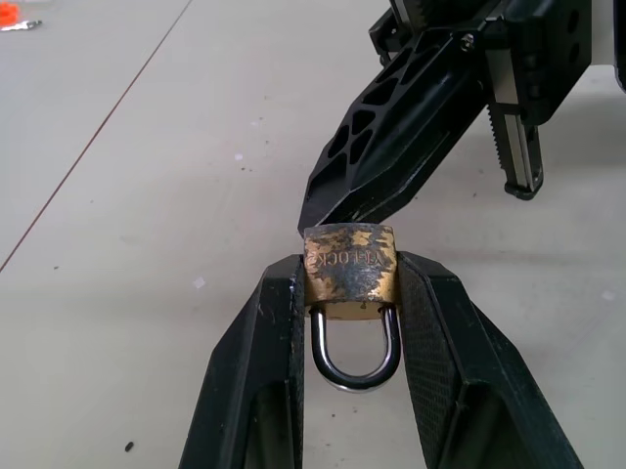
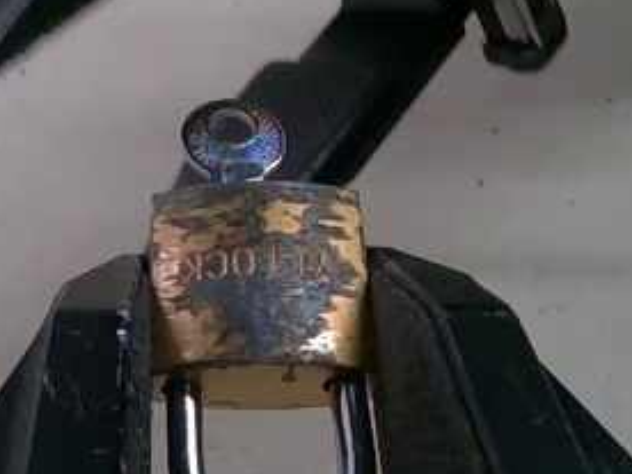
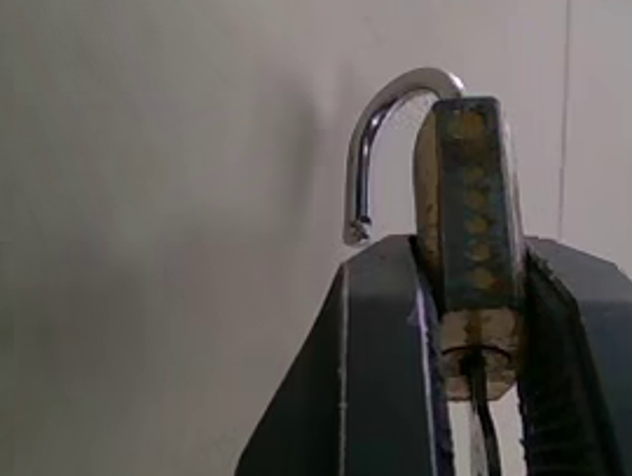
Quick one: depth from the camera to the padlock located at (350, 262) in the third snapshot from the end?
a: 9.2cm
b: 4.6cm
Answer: a
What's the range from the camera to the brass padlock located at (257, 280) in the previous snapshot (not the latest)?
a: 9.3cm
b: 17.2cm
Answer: a
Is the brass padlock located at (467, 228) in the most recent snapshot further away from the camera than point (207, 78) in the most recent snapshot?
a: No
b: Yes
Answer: a
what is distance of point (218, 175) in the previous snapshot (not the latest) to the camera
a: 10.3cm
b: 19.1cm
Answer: a
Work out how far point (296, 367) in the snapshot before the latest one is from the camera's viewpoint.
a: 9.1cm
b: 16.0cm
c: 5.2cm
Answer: a
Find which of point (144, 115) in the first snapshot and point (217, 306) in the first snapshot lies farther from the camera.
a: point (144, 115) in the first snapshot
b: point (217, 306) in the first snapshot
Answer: a
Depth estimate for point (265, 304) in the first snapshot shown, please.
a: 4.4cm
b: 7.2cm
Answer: b
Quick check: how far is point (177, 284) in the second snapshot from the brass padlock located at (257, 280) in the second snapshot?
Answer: 0.9cm.
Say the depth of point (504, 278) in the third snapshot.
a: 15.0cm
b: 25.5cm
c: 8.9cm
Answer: c
